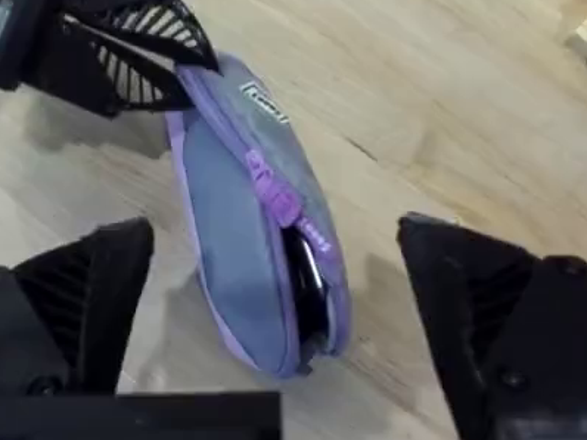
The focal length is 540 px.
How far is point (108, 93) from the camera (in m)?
0.30
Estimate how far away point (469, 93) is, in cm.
41.8
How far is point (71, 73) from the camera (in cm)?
29.2
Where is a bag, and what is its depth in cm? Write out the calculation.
Position in the image: (235, 229)
Edge pixels: (215, 72), (301, 373)
Span in pixels = sqrt((301 - 215)^2 + (373 - 72)^2) = 313 px
Physical span ≈ 18.3 cm
Distance = focal length * physical span / span in pixels = 540 * 18.3 / 313 = 31.6 cm
